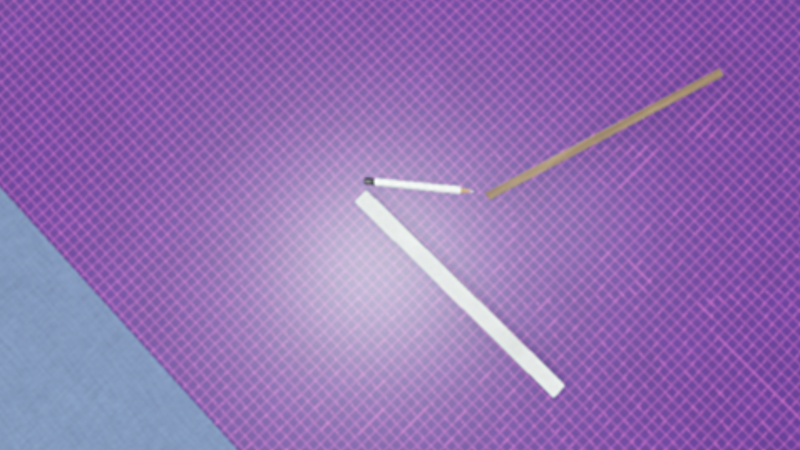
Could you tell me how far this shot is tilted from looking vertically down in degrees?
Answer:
4
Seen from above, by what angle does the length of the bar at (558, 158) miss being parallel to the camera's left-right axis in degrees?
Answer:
28
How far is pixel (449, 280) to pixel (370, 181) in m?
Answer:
0.14
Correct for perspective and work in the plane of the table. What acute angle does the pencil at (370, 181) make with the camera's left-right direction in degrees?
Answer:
6
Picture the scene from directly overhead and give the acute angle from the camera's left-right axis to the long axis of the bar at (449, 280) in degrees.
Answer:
45
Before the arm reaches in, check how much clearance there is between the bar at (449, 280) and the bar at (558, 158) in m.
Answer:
0.09
